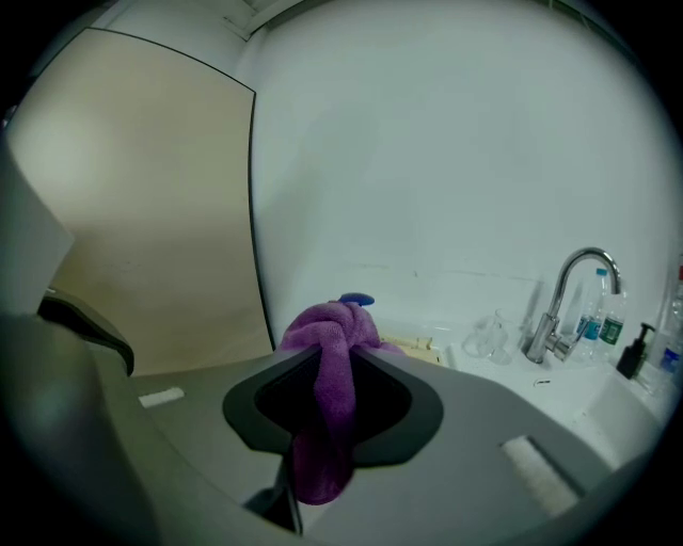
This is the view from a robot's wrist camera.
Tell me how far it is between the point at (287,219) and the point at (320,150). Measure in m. 0.233 m.
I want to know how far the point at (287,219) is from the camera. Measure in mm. 488 mm.
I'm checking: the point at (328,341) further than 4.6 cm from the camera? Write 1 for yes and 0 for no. 1
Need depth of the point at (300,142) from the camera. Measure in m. 0.434 m.
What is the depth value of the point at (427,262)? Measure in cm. 34.4 cm.
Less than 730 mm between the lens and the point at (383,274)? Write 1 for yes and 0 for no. 1
